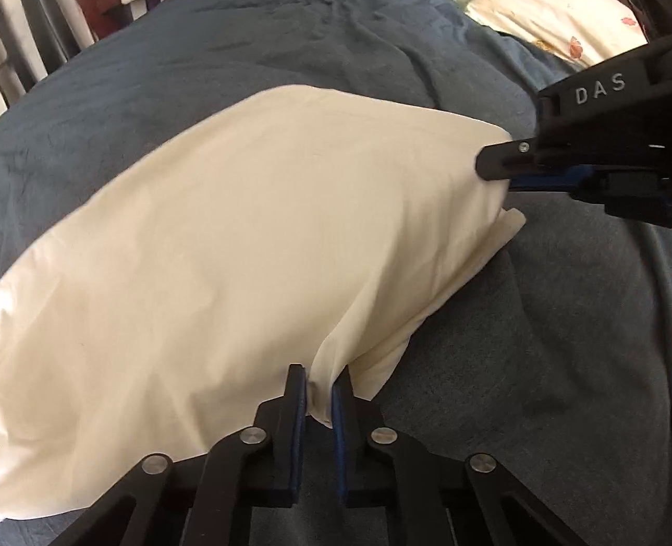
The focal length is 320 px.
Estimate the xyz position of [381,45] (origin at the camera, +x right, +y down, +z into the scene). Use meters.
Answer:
(0.057, -0.273, 0.314)

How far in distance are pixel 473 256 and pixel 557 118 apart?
0.287 feet

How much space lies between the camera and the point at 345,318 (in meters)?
0.130

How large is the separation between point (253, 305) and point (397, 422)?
3.27 inches

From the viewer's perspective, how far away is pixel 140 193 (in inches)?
7.59

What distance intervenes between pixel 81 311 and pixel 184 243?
8.1 cm

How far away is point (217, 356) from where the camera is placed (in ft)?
0.436

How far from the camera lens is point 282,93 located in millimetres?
236

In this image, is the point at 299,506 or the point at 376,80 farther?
the point at 376,80

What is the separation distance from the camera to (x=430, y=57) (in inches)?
11.75

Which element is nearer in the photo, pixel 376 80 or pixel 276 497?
pixel 276 497

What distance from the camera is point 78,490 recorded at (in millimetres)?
90

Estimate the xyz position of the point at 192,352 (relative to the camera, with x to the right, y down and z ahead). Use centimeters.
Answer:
(-6.6, 3.6, 13.5)

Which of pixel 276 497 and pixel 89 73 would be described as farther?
pixel 89 73

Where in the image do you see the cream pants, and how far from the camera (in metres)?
(196, 263), 0.163 metres

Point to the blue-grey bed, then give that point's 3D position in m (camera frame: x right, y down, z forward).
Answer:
[268, 44], at (-0.089, -0.323, 0.362)

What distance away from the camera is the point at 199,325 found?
142mm

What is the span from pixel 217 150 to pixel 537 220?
0.732 ft

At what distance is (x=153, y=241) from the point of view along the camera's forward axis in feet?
0.568
